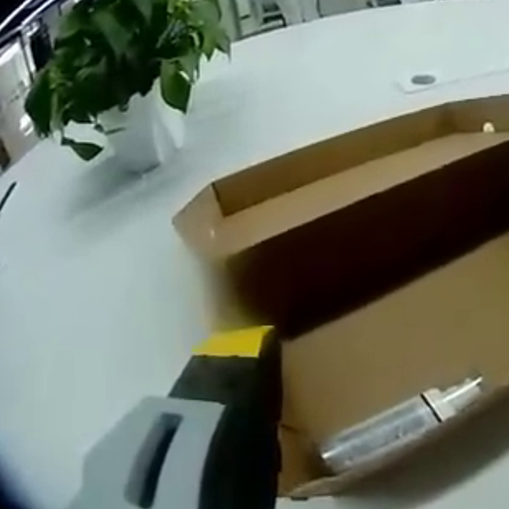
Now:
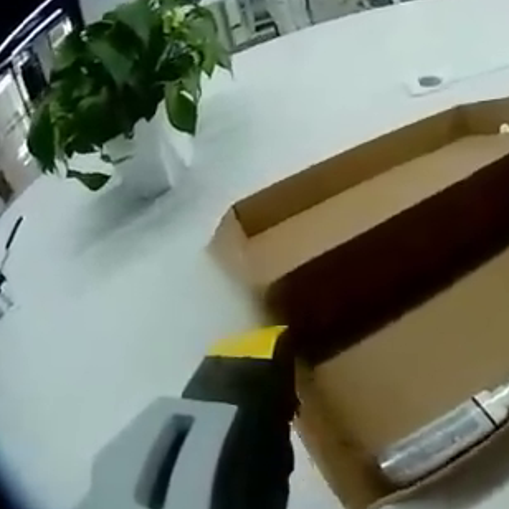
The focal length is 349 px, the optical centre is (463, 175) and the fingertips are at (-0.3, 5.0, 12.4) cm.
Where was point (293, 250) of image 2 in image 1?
[257, 230]
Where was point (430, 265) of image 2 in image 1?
[396, 257]
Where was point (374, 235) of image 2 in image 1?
[336, 221]
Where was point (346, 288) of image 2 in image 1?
[307, 272]
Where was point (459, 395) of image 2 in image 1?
[410, 388]
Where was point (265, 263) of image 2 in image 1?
[231, 241]
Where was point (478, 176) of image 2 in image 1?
[449, 169]
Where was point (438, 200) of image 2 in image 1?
[405, 192]
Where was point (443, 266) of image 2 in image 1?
[409, 260]
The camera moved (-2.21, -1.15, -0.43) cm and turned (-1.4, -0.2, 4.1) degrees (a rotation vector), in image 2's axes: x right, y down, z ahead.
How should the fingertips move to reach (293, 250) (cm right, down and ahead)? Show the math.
Same point in image 1: (257, 230)
Lens distortion: too large to triangulate
Estimated depth ≈ 23.9 cm
Right of the camera ≈ -12.9 cm
Down from the camera ≈ 5.7 cm
From the fingertips = (right, down, depth) - fingertips = (-12.9, 5.7, 23.9) - (-0.3, 5.0, 12.4) = (-12.6, 0.7, 11.5) cm
Would the fingertips close on that exact spot? no
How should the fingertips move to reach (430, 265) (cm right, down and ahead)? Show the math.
Same point in image 1: (396, 257)
Lens distortion: small
Corrected for the turn = (396, 257) rotated by (1.4, 0.2, -4.1) degrees = (403, 253)
Disparity in x = 403 - 430 = -27 px
Pixels from centre = 403 - 463 = -60 px
Depth = (focal length · move right - pixels from centre · move ahead) / disparity = (349 · (-2.21) - (-60) · (-0.43)) / (-27) = (-771.29 - 25.8) / (-27) = -797.09 / (-27) = 29.5 cm
Right of the camera = (x - centre x) · depth / focal length = (430 - 463) · 29.5 / 349 = -2.8 cm
Down from the camera = (y - centre y) · depth / focal length = (265 - 175) · 29.5 / 349 = 7.6 cm
From the fingertips = (right, down, depth) - fingertips = (-2.8, 7.6, 29.5) - (-0.3, 5.0, 12.4) = (-2.5, 2.6, 17.1) cm
Would the fingertips close on that exact spot? no
